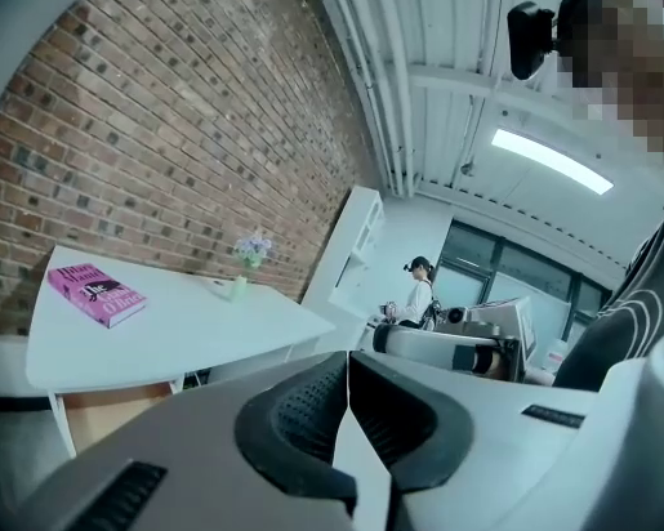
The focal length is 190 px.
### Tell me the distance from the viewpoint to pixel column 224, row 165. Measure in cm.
87.2 centimeters

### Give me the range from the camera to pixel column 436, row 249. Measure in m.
2.826 meters

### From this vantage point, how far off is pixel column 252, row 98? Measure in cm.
79.6 centimeters

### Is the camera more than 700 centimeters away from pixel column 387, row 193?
no

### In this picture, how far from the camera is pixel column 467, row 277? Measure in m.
2.880 meters

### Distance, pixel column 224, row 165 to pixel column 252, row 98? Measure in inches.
15.3 inches

